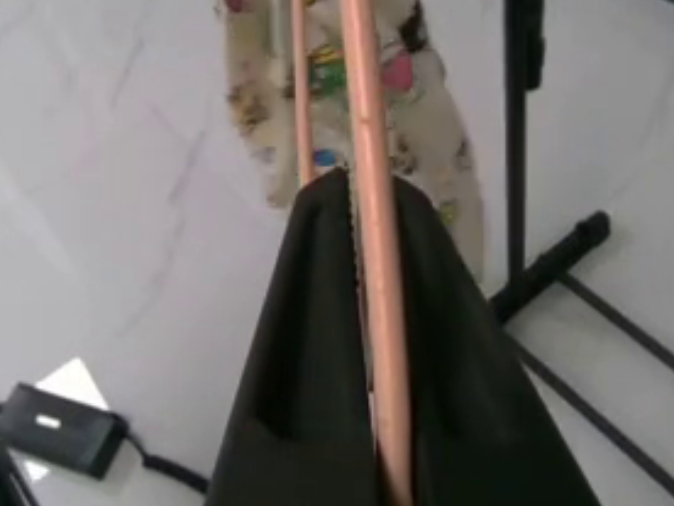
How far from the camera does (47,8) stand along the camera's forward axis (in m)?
1.96

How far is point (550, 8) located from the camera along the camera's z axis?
1.64 m

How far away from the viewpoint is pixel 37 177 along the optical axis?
5.256 feet

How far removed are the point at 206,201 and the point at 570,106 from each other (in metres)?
0.71

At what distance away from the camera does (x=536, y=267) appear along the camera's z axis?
1.26 metres

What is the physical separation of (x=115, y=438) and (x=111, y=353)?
169mm

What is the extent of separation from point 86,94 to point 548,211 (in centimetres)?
103.3

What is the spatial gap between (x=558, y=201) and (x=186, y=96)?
0.80 metres

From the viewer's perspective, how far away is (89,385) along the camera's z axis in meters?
1.30

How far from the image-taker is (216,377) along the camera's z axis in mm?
1275

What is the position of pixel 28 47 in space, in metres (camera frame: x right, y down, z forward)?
(-0.759, -0.503, 1.869)

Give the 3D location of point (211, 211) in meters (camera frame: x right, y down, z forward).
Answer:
(-0.239, -0.079, 1.477)

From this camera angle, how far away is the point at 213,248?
4.668ft

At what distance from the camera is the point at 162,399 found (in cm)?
126.0

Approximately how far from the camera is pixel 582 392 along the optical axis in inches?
46.48

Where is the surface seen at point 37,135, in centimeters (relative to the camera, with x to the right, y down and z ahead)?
(-65.3, -25.6, 167.3)

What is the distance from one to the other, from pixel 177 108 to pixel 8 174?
381 mm
